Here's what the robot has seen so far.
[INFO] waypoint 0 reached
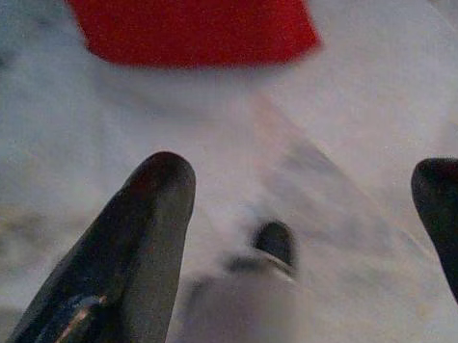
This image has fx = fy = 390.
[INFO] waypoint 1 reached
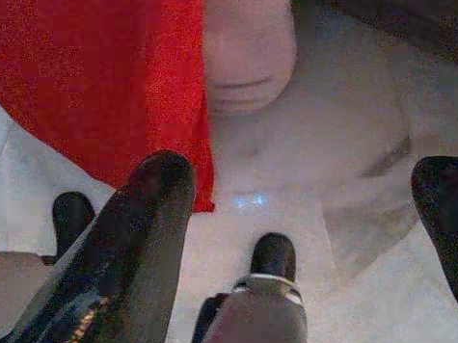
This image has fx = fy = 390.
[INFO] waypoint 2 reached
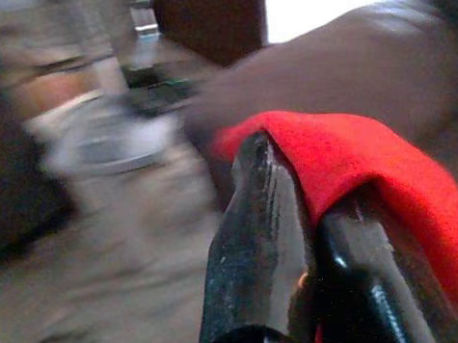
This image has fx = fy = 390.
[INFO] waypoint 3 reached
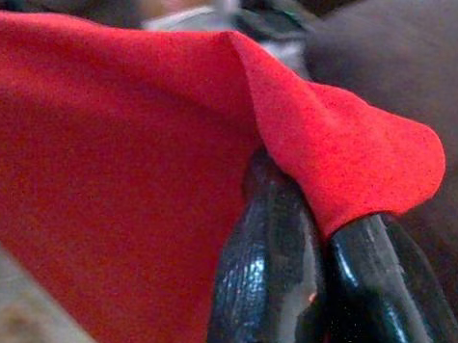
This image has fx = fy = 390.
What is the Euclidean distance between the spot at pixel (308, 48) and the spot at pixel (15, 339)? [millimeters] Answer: The Euclidean distance from the spot at pixel (308, 48) to the spot at pixel (15, 339) measures 873 millimeters.
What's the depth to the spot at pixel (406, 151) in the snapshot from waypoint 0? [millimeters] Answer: Relative to the camera, the spot at pixel (406, 151) in the snapshot from waypoint 0 sits at a depth of 609 millimeters.
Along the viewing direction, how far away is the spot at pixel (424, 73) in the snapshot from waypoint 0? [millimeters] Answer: The z-distance from the camera to the spot at pixel (424, 73) in the snapshot from waypoint 0 is 610 millimeters.
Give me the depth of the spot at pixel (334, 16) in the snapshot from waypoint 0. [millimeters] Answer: The spot at pixel (334, 16) in the snapshot from waypoint 0 is at a depth of 637 millimeters.
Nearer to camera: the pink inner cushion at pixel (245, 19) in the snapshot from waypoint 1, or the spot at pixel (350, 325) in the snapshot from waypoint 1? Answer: Of the pink inner cushion at pixel (245, 19) in the snapshot from waypoint 1 and the spot at pixel (350, 325) in the snapshot from waypoint 1, nearest the camera position is the pink inner cushion at pixel (245, 19) in the snapshot from waypoint 1.
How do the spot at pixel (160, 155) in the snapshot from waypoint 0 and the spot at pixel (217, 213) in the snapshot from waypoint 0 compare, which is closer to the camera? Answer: The spot at pixel (160, 155) in the snapshot from waypoint 0 and the spot at pixel (217, 213) in the snapshot from waypoint 0 differ in depth, and the closer of them is the spot at pixel (160, 155) in the snapshot from waypoint 0.
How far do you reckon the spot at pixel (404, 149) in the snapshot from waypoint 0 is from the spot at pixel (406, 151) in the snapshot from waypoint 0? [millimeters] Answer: The spot at pixel (404, 149) in the snapshot from waypoint 0 and the spot at pixel (406, 151) in the snapshot from waypoint 0 sit about 3 millimeters from each other.
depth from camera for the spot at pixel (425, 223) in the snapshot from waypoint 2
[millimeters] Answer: The range from the camera to the spot at pixel (425, 223) in the snapshot from waypoint 2 is 64 millimeters.
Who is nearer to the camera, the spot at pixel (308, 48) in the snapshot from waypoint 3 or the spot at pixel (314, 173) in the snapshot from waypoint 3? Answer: Of the two, the spot at pixel (308, 48) in the snapshot from waypoint 3 and the spot at pixel (314, 173) in the snapshot from waypoint 3, the one nearest the camera is the spot at pixel (314, 173) in the snapshot from waypoint 3.
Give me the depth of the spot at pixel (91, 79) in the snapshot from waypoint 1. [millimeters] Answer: The scene depth at the spot at pixel (91, 79) in the snapshot from waypoint 1 is 357 millimeters.
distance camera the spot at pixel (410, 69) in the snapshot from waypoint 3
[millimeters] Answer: The spot at pixel (410, 69) in the snapshot from waypoint 3 sits 481 millimeters from the camera.
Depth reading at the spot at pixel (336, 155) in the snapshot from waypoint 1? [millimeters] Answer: Looking through the camera, the spot at pixel (336, 155) in the snapshot from waypoint 1 is about 607 millimeters away.
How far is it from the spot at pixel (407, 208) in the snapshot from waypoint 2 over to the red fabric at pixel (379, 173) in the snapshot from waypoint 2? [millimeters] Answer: Between the spot at pixel (407, 208) in the snapshot from waypoint 2 and the red fabric at pixel (379, 173) in the snapshot from waypoint 2, the distance is 8 millimeters.
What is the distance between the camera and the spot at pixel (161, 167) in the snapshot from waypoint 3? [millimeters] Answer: The distance between the camera and the spot at pixel (161, 167) in the snapshot from waypoint 3 comes out to 111 millimeters.
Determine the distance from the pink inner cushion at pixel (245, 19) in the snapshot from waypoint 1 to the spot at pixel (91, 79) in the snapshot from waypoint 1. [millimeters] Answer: Straight-line distance, the pink inner cushion at pixel (245, 19) in the snapshot from waypoint 1 to the spot at pixel (91, 79) in the snapshot from waypoint 1: 152 millimeters.
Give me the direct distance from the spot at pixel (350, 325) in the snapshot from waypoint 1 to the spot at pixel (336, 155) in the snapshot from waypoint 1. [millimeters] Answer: The segment joining the spot at pixel (350, 325) in the snapshot from waypoint 1 and the spot at pixel (336, 155) in the snapshot from waypoint 1 has a length of 262 millimeters.
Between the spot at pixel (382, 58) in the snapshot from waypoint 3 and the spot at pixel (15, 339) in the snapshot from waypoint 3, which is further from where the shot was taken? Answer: Comparing how far the spot at pixel (15, 339) in the snapshot from waypoint 3 and the spot at pixel (382, 58) in the snapshot from waypoint 3 are from the camera, the farther is the spot at pixel (15, 339) in the snapshot from waypoint 3.
